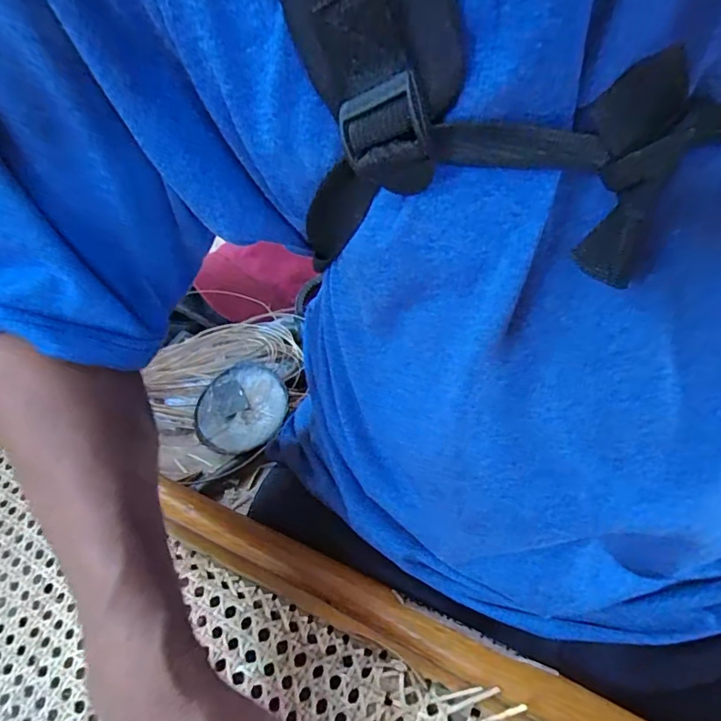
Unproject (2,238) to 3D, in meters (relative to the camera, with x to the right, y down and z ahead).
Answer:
(-0.157, -0.051, 0.211)

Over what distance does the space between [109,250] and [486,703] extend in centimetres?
28.6

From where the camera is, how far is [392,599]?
26.6 cm

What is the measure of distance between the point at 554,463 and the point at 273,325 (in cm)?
40.1

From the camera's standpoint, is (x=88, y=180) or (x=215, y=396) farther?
(x=215, y=396)

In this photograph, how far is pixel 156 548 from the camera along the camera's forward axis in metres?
0.207

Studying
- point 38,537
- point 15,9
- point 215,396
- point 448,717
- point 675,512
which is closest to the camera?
point 15,9

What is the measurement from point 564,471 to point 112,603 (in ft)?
0.637

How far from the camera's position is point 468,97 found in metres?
0.171

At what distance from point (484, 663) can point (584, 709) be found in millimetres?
47

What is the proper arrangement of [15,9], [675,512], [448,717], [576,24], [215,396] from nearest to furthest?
[576,24], [15,9], [675,512], [448,717], [215,396]

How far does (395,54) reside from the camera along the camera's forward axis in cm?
16.7

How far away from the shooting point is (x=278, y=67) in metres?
0.184

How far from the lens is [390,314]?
23.7 centimetres

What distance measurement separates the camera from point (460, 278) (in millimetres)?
213

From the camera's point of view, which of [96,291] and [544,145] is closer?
[544,145]

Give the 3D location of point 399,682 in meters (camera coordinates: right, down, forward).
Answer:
(0.020, 0.169, 0.236)

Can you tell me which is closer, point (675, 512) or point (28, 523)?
point (675, 512)

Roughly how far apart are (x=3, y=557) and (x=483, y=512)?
1.119 feet

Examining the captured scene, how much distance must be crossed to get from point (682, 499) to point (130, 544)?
0.227 meters

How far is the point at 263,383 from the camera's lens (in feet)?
1.643

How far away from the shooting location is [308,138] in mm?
198

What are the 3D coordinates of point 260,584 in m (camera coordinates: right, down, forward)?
(-0.062, 0.139, 0.281)
